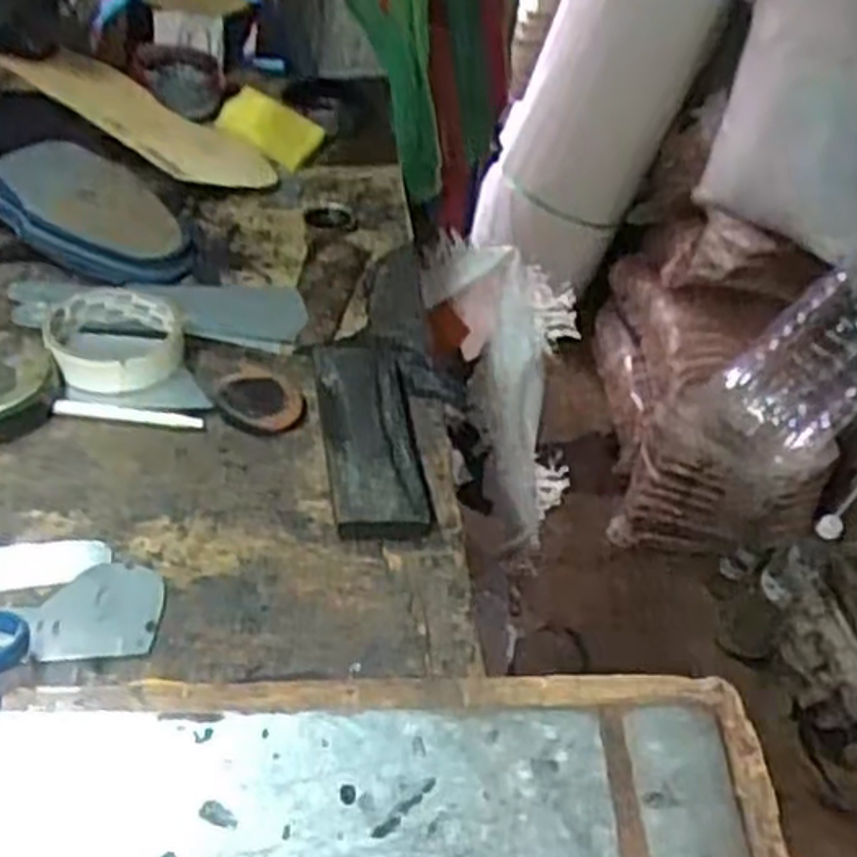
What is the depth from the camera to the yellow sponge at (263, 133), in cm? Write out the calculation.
Opposite edges: (226, 100), (312, 154)
Real span across the line of sight: about 8.9 cm
Apparent span = sqrt((312 - 226)^2 + (154 - 100)^2) = 102 px
Focal length: about 1020 px
Depth = focal length * real span / apparent span = 1020 * 8.9 / 102 = 89.0 cm
